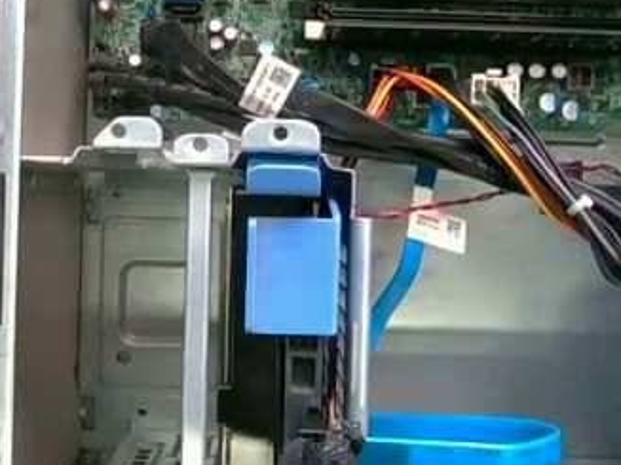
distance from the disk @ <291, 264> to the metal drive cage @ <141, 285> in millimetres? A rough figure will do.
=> approximately 167 mm
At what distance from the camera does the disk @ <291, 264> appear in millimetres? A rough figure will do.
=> approximately 169 mm
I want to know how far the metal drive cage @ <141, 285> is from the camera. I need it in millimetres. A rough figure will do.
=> approximately 321 mm
